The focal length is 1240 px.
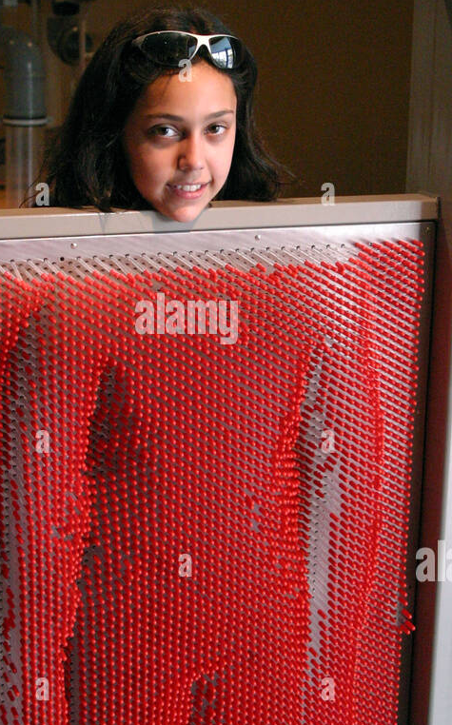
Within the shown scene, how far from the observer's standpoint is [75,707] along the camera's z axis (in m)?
1.35

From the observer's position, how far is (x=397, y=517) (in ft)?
4.82

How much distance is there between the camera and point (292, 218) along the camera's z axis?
1.34m

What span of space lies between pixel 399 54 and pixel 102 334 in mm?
5906

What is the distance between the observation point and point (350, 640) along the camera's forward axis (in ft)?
4.74

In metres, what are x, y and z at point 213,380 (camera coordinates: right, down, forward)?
(-0.01, 0.02, 1.32)

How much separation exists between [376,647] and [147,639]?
306 mm

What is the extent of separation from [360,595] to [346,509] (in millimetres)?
107

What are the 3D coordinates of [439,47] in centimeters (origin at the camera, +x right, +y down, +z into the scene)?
(24, -35, 139)

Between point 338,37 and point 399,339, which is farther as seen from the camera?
point 338,37

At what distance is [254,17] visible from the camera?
672 cm

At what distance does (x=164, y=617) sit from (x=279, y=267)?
0.40 m

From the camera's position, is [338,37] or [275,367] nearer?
[275,367]

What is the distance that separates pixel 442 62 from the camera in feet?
4.54

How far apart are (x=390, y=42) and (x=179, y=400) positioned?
588 centimetres

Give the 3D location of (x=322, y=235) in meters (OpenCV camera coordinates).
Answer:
(0.10, -0.14, 1.36)

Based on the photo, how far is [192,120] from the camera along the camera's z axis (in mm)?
1331

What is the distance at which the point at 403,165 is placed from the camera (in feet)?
22.1

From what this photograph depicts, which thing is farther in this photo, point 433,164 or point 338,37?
point 338,37

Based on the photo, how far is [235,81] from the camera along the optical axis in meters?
1.42

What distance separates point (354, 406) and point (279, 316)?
0.47 feet
